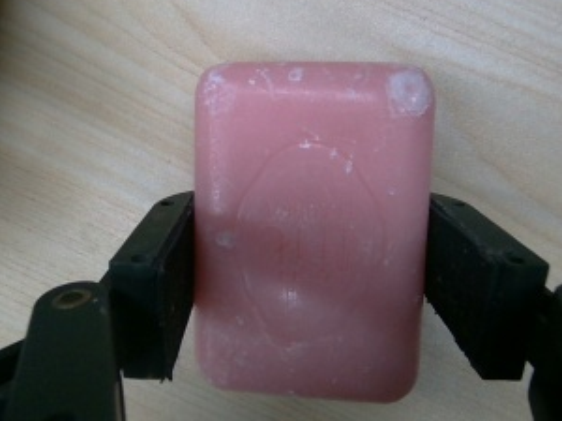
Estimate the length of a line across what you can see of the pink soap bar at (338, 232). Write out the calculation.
True size ~ 4.3 cm
Edge pixels: (195, 232), (426, 232)
Size in the image = 426 - 195 = 231 px
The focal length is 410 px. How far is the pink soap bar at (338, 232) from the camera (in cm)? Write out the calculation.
Depth = focal length * true size / size in the image = 410 * 4.3 / 231 = 7.6 cm
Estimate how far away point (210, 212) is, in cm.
7.7
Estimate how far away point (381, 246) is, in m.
0.073
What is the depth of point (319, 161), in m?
0.071
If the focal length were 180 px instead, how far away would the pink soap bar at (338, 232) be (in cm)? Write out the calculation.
Depth = focal length * true size / size in the image = 180 * 4.3 / 231 = 3.4 cm
